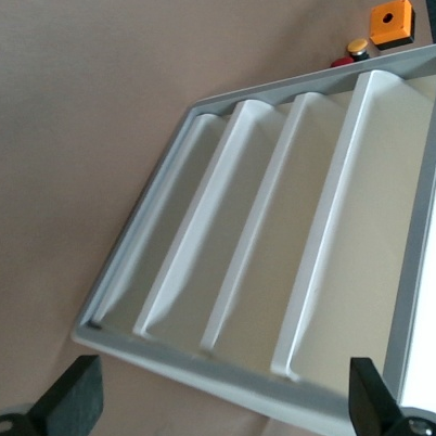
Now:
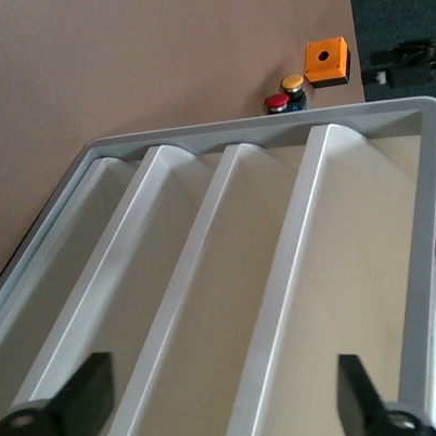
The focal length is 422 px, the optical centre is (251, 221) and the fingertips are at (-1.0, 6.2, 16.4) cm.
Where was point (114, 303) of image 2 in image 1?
[214, 222]
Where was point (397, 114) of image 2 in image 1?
[425, 57]
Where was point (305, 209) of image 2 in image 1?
[350, 138]
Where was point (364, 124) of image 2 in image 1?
[401, 68]
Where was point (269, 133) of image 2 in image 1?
[329, 83]
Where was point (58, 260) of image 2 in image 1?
[173, 194]
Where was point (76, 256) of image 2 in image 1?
[186, 189]
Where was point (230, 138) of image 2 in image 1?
[299, 89]
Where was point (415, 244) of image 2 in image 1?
[425, 159]
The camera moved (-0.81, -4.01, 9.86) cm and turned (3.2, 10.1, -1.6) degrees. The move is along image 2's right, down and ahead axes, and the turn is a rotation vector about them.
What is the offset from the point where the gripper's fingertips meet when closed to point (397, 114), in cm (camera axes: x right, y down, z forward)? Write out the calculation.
Match in image 1: (425, 57)
Lens distortion: small
Corrected for the turn = (425, 57) rotated by (-3.2, -10.1, 1.6) degrees = (344, 95)
Parallax in x = 344 - 397 = -53 px
Pixels from centre = 344 - 251 = 93 px
Depth = (focal length · move right - pixels from centre · move ahead) / parallax = (422 · (-0.81) - 93 · 9.86) / (-53) = (-341.82 - 916.98) / (-53) = -1258.8 / (-53) = 23.8 cm
Right of the camera = (x - centre x) · depth / focal length = (397 - 251) · 23.8 / 422 = 8.2 cm
Down from the camera = (y - centre y) · depth / focal length = (114 - 221) · 23.8 / 422 = -6.0 cm
Offset = (right, down, depth) - fingertips = (8.2, -6.0, 23.8) - (-1.0, 6.2, 16.4) = (9.2, -12.2, 7.4) cm
Between the fingers? no
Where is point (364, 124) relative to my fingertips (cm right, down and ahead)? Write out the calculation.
Match in image 1: (401, 68)
Lens distortion: small
Corrected for the turn = (401, 68) rotated by (-3.2, -10.1, 1.6) degrees = (323, 103)
Parallax in x = 323 - 364 = -41 px
Pixels from centre = 323 - 251 = 72 px
Depth = (focal length · move right - pixels from centre · move ahead) / parallax = (422 · (-0.81) - 72 · 9.86) / (-41) = (-341.82 - 709.92) / (-41) = -1051.74 / (-41) = 25.7 cm
Right of the camera = (x - centre x) · depth / focal length = (364 - 251) · 25.7 / 422 = 6.9 cm
Down from the camera = (y - centre y) · depth / focal length = (124 - 221) · 25.7 / 422 = -5.9 cm
Offset = (right, down, depth) - fingertips = (6.9, -5.9, 25.7) - (-1.0, 6.2, 16.4) = (7.9, -12.1, 9.3) cm
Between the fingers? no
